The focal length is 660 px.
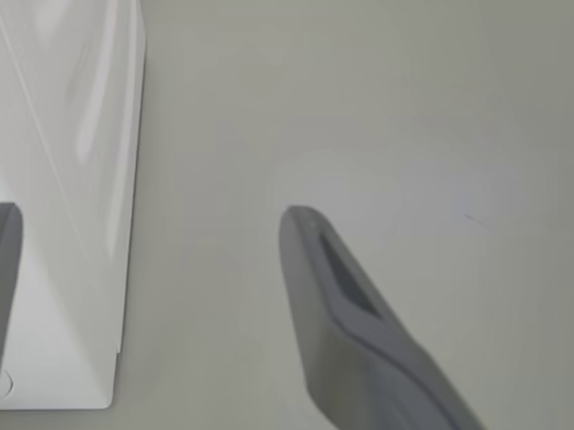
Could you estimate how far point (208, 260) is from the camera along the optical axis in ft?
1.788

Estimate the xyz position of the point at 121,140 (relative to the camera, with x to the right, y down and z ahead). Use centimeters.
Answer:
(-13.4, -6.0, 51.8)

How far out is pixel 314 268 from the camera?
9.4 cm

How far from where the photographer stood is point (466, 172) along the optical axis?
0.612 meters

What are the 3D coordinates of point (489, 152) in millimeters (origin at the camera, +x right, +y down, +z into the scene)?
(173, -56, 627)

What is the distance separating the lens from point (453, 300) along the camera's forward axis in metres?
0.528

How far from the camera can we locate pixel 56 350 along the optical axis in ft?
1.201

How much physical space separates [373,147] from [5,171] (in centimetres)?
42.7

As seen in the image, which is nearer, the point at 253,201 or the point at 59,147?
the point at 59,147

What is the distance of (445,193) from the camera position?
595 mm

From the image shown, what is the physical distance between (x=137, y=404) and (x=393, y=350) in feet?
1.366

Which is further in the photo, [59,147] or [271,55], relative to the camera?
[271,55]

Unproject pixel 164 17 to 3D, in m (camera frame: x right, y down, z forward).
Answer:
(-0.146, -0.238, 0.765)

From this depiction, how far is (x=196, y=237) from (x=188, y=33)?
11.74 inches

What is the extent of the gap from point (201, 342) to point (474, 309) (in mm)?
202

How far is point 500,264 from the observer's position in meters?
0.550

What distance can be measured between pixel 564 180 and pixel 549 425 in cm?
22.2

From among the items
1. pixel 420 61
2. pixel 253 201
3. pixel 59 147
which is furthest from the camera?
pixel 420 61

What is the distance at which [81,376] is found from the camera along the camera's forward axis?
1.291 feet

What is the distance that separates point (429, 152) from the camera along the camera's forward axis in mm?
627

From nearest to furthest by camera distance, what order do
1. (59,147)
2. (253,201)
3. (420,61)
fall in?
(59,147), (253,201), (420,61)

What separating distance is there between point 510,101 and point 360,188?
0.598 ft

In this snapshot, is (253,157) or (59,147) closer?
(59,147)
